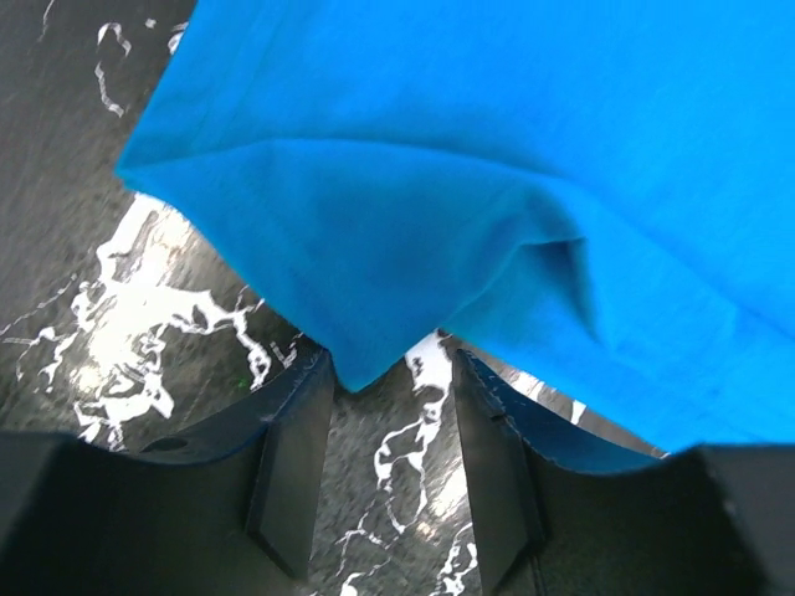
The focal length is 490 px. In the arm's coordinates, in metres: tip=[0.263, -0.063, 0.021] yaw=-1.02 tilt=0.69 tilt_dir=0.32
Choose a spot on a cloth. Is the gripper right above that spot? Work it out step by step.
Cloth: pixel (553, 180)
Going straight down, the gripper lands at: (388, 357)
Offset right in the image ~ 0.048 m
Offset up in the image ~ 0.057 m
Image right, in the arm's axes = (cos(yaw), sin(yaw)) = (cos(-1.02), sin(-1.02)) = (0.523, -0.852)
Image up, in the arm's axes = (-sin(yaw), cos(yaw)) = (0.852, 0.523)
Move = offset right * image right + offset up * image up = 0.048 * (0.523, -0.852) + 0.057 * (0.852, 0.523) = (0.074, -0.011) m
Target = tip + move = (0.263, -0.063) + (0.074, -0.011) = (0.337, -0.074) m
Length of the move = sqrt(0.074**2 + (-0.011)**2) = 0.075 m
Lined up (within 0.02 m)? 0.075 >= 0.02, so no
